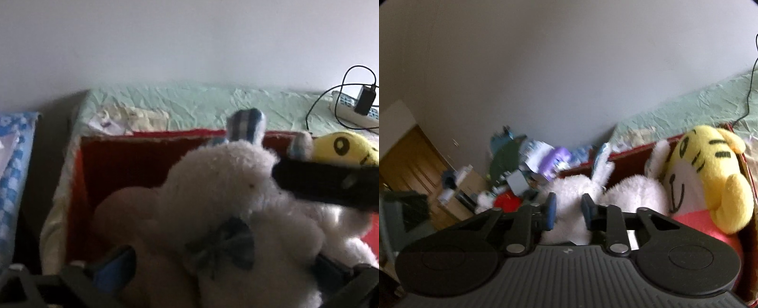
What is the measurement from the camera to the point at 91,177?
0.839ft

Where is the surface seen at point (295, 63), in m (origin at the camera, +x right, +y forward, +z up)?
(0.261, 0.664, 0.236)

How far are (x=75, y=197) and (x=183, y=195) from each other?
3.80 inches

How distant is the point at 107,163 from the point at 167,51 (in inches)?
16.30

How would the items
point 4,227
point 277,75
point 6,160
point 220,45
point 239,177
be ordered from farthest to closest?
point 277,75 → point 220,45 → point 6,160 → point 4,227 → point 239,177

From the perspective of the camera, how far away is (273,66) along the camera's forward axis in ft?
2.171

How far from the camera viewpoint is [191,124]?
51.6 cm

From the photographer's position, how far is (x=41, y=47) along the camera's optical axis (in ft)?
1.711

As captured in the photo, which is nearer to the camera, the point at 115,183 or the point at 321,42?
the point at 115,183

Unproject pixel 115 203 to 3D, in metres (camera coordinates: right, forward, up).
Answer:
(-0.056, 0.206, -0.036)

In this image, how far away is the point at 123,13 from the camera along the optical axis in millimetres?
523

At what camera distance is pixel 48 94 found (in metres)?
0.587

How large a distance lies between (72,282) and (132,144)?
173mm

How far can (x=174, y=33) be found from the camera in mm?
573

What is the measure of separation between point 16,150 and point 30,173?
1.042ft

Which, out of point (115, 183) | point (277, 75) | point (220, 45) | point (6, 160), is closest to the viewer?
point (115, 183)

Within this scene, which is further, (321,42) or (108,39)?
(321,42)

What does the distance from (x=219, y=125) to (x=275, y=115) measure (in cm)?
14.5

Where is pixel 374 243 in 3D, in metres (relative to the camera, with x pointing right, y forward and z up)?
(0.147, 0.185, -0.069)

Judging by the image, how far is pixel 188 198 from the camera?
0.143m

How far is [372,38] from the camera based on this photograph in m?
0.640

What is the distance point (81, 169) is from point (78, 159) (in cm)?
1.3

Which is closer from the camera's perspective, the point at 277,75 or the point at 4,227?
the point at 4,227
